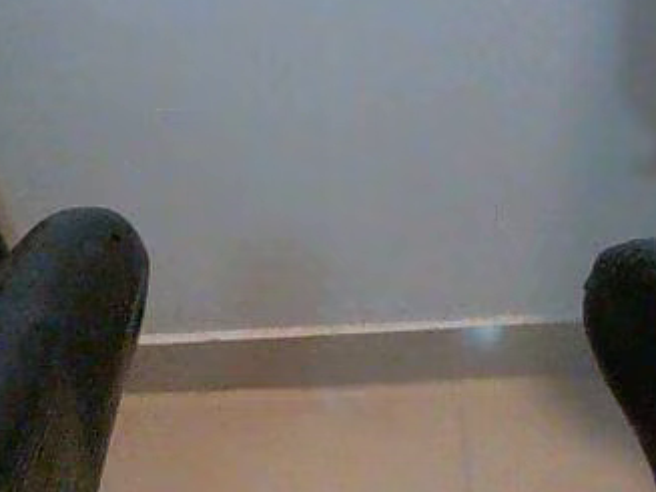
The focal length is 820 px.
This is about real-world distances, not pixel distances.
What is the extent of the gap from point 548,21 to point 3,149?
546mm

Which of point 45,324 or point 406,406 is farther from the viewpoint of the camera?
point 406,406

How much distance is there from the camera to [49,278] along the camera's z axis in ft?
0.26

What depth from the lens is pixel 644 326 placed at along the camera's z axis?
0.296ft

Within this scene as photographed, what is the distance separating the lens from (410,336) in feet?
3.15

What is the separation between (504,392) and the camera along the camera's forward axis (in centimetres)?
97.1

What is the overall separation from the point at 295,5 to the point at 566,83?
0.26 metres

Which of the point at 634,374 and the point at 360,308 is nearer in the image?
the point at 634,374

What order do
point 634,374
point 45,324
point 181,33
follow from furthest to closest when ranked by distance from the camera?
point 181,33, point 634,374, point 45,324

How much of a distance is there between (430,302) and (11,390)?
884 mm

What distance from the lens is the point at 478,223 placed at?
85.9 cm

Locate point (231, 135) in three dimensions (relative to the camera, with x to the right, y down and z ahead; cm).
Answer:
(-9.6, -10.8, 80.0)

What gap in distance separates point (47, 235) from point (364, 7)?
25.80 inches

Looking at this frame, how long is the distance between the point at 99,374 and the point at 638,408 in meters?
0.06

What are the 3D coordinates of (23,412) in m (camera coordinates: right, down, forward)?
(-0.024, 0.013, 0.064)

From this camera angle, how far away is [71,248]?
0.286 feet

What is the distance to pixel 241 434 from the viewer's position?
97.3cm

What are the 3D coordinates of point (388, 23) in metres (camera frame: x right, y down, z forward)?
(0.053, -0.197, 0.716)

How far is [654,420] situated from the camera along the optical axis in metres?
0.09

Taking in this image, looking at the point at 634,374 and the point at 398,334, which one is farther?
the point at 398,334

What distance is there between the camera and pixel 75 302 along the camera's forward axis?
0.08 m

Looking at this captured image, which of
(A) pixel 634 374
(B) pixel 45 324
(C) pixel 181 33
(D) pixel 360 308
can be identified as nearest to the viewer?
(B) pixel 45 324

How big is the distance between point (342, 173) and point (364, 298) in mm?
176
